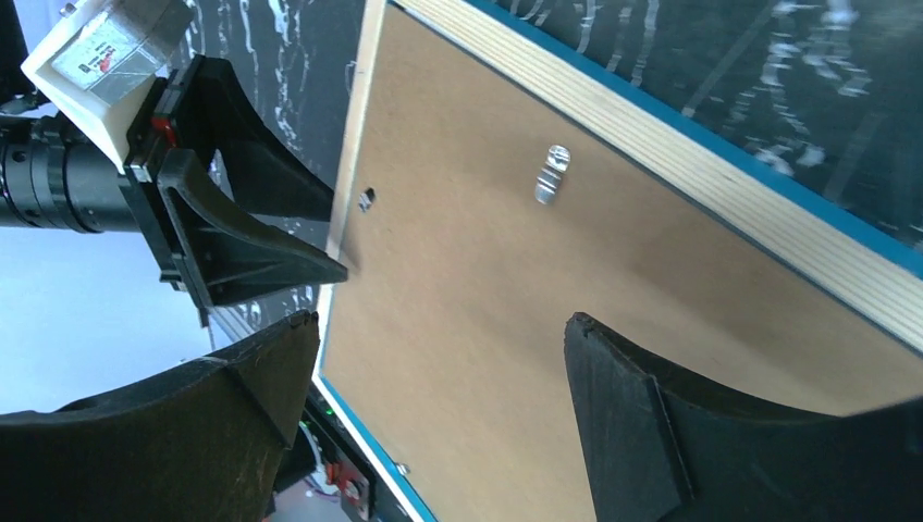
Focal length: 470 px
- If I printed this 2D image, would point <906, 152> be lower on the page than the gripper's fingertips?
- No.
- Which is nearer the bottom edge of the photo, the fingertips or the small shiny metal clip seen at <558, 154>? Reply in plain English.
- The fingertips are nearer the bottom of the photo than the small shiny metal clip seen at <558, 154>.
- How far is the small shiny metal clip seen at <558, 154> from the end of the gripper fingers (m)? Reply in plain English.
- The gap between the jaw tips and the small shiny metal clip seen at <558, 154> is about 0.087 m.
